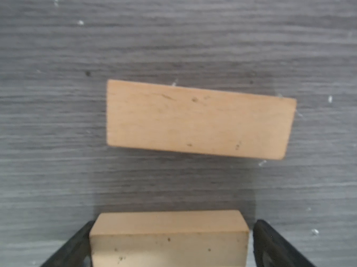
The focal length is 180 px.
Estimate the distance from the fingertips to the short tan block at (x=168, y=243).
14 mm

